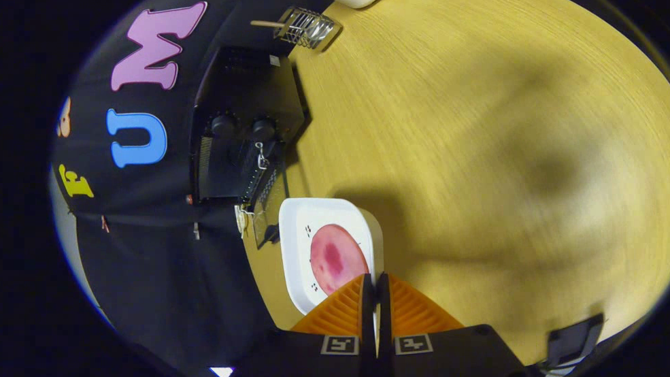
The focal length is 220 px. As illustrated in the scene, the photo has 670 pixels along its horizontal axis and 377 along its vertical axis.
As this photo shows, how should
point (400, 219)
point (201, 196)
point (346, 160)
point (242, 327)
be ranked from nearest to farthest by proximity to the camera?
point (400, 219) → point (346, 160) → point (201, 196) → point (242, 327)

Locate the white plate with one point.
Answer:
(298, 239)

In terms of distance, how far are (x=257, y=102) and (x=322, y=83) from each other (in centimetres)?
10.8

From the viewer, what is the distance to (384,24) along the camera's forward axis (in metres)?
0.215

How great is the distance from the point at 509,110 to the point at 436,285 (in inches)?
8.26

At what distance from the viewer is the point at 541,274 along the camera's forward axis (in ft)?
0.368

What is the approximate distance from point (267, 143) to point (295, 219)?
171 mm

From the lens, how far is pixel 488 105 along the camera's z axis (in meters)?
0.143

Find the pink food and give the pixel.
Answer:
(335, 259)

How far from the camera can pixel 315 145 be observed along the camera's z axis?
0.340 meters

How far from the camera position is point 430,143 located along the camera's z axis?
0.634 feet

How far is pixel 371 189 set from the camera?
0.259 m

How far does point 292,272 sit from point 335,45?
1.298 feet

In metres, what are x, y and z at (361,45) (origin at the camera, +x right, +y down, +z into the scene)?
(0.025, -0.229, 0.251)

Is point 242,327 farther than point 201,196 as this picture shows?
Yes

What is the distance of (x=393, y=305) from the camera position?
0.328 ft

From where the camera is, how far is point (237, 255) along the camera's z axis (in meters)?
0.986

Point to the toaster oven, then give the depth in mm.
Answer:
[243,130], 300 mm

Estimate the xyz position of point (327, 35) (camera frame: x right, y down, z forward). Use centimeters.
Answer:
(-3.0, -29.5, 29.4)

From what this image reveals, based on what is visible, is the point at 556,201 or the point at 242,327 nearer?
the point at 556,201
